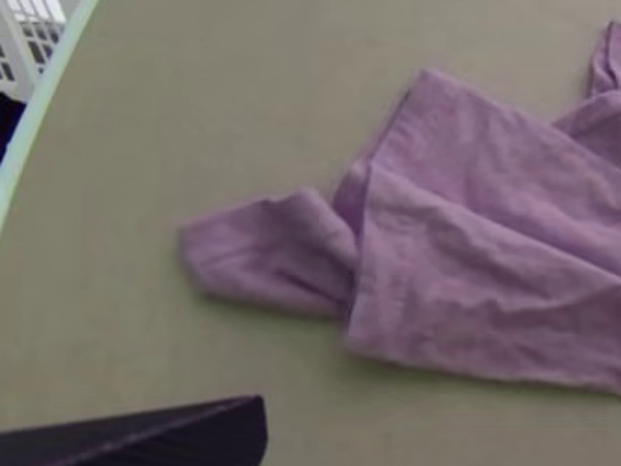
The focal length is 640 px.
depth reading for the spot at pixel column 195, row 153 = 349 mm
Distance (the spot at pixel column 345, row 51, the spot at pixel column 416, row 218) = 122 mm
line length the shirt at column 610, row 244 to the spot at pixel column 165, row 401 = 239 mm
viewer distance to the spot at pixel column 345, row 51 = 362 mm
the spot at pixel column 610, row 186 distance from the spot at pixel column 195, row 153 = 228 mm
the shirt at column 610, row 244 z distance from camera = 298 mm
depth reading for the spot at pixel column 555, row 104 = 343 mm
